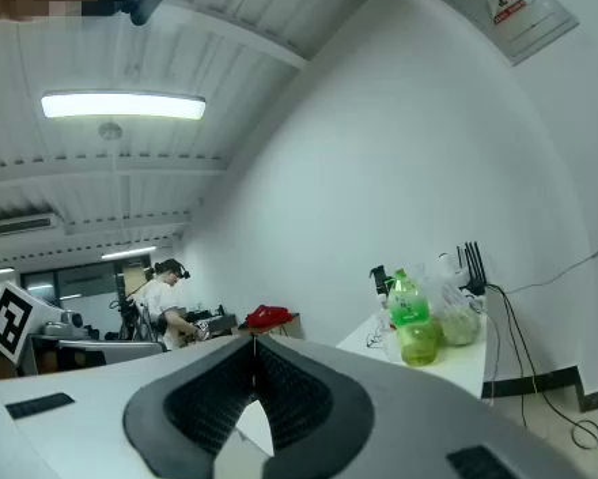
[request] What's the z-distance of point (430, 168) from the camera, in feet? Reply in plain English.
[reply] I'd estimate 3.6 ft.
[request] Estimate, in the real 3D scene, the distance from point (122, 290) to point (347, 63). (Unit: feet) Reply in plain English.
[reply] Looks like 18.8 ft.
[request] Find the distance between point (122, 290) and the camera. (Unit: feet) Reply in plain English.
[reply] About 12.1 ft.
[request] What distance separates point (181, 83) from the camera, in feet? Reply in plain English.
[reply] I'd estimate 4.3 ft.
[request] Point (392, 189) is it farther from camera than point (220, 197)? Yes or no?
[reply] no
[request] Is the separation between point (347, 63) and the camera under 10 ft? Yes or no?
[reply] yes
